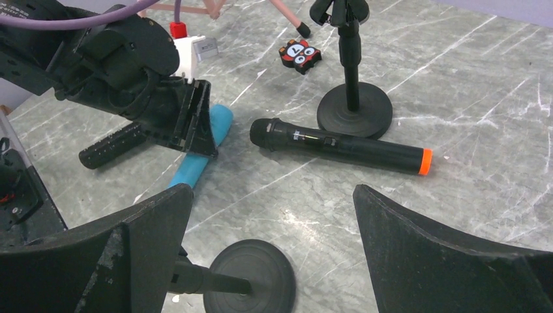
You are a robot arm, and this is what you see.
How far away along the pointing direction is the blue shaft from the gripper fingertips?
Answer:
approximately 17.5 centimetres
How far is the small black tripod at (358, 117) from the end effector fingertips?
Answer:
approximately 28.8 centimetres
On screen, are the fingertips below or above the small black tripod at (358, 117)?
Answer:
below
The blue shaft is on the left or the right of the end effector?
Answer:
left
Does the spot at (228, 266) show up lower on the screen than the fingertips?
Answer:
yes
